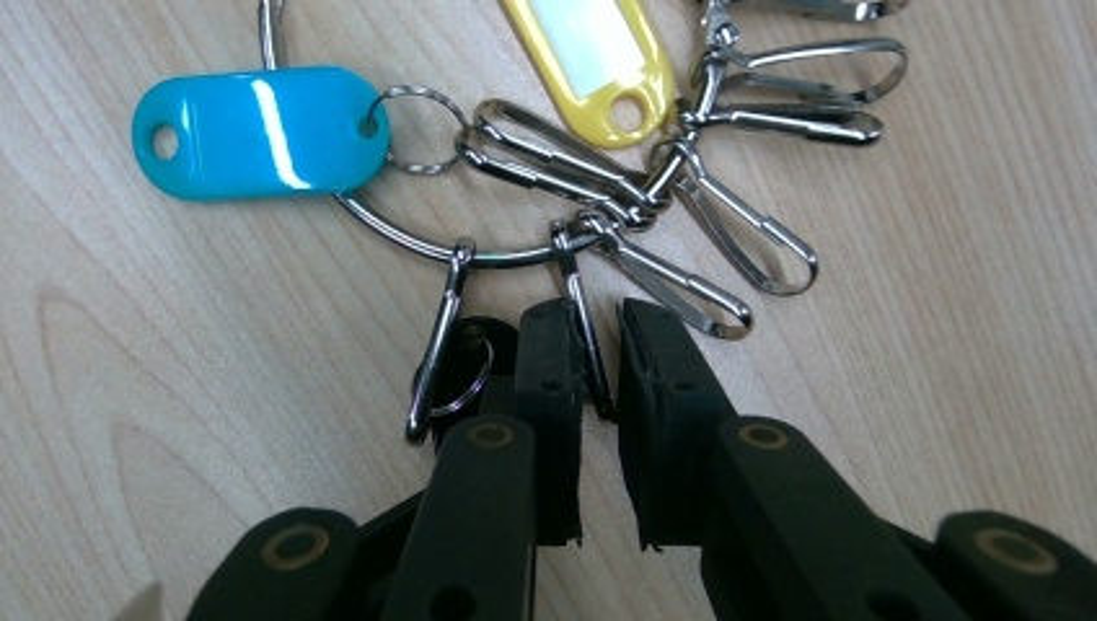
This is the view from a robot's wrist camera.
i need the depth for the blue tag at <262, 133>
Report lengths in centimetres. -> Approximately 9.7 cm
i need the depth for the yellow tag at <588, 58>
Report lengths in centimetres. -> Approximately 10.3 cm
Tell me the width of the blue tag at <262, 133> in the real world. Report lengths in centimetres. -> Approximately 2.0 cm
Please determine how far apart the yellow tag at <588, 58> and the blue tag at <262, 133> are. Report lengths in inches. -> Approximately 2.3 in
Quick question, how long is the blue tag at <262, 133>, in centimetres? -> Approximately 4.6 cm
